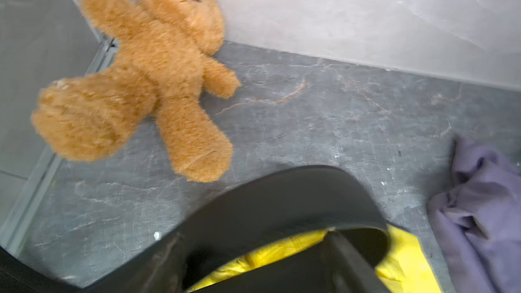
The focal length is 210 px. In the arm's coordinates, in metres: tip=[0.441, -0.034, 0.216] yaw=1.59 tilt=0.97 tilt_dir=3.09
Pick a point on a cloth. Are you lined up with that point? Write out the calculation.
Cloth: pixel (492, 220)
Where the gripper would land if lowered straight down: (255, 247)
Offset right in the picture ≈ 0.300 m
Offset up in the picture ≈ 0.028 m
Picture right, in the arm's axes = (cos(yaw), sin(yaw)) = (cos(1.59), sin(1.59)) = (-0.019, 1.000)
Picture up, in the arm's axes = (-sin(yaw), cos(yaw)) = (-1.000, -0.019)
Move = offset right · picture right + offset up · picture up = 0.300 · (-0.019, 1.000) + 0.028 · (-1.000, -0.019) = (-0.034, 0.299) m
Target = tip + move = (0.441, -0.034) + (-0.034, 0.299) = (0.407, 0.265) m
Distance to move = √((-0.034)² + 0.299²) = 0.301 m
Lined up (within 0.02 m)? 0.301 ≥ 0.02, so no
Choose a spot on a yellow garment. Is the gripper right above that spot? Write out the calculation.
Yellow garment: pixel (405, 273)
Where the gripper would land if lowered straight down: (255, 247)
Offset right in the picture ≈ 0.214 m
Offset up in the picture ≈ -0.026 m
Picture right, in the arm's axes = (cos(yaw), sin(yaw)) = (cos(1.59), sin(1.59)) = (-0.019, 1.000)
Picture up, in the arm's axes = (-sin(yaw), cos(yaw)) = (-1.000, -0.019)
Move = offset right · picture right + offset up · picture up = 0.214 · (-0.019, 1.000) + (-0.026) · (-1.000, -0.019) = (0.022, 0.214) m
Target = tip + move = (0.441, -0.034) + (0.022, 0.214) = (0.463, 0.180) m
Distance to move = √(0.022² + 0.214²) = 0.215 m
Lined up (within 0.02 m)? 0.215 ≥ 0.02, so no
